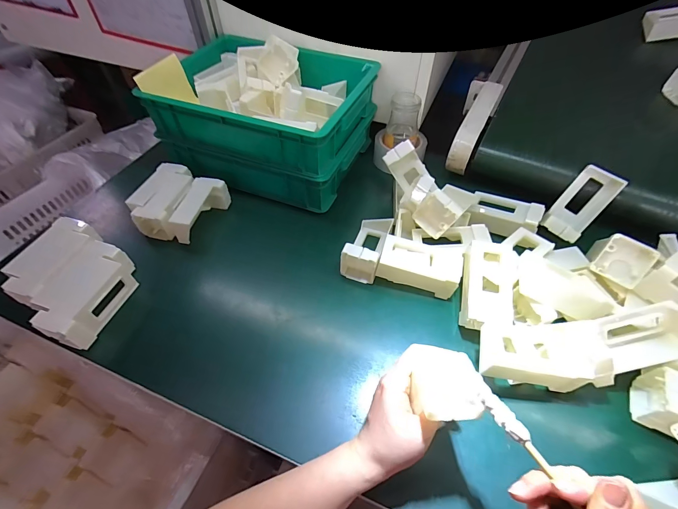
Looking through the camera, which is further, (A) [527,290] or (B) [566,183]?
(B) [566,183]

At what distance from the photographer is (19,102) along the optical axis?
0.945m

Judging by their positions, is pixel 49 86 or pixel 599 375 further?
pixel 49 86

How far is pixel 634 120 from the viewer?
562 millimetres

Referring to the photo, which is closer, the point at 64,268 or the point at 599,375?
the point at 599,375

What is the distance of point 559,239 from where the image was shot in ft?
1.654

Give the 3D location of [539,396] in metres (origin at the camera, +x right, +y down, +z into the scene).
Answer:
(0.241, 0.170, 0.401)

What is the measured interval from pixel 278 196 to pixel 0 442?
69.6 cm

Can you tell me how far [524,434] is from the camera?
0.824 ft

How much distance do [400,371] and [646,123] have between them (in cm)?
60.6

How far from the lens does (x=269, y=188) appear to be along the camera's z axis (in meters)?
0.593

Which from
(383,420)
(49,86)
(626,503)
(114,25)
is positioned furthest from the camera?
(49,86)

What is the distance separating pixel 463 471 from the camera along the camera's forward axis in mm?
342

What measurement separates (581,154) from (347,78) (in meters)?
0.416

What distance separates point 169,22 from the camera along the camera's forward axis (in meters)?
0.692

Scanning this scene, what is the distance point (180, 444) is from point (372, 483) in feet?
1.138

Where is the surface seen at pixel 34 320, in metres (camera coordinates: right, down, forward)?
(-0.368, 0.080, 0.403)

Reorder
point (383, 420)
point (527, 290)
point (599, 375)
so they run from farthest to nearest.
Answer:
1. point (527, 290)
2. point (599, 375)
3. point (383, 420)

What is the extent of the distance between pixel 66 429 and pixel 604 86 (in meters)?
1.190

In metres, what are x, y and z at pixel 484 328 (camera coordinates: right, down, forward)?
(0.171, 0.087, 0.392)

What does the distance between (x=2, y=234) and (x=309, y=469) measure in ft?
3.094

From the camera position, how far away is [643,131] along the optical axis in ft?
1.786

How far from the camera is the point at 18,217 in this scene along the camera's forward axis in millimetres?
798
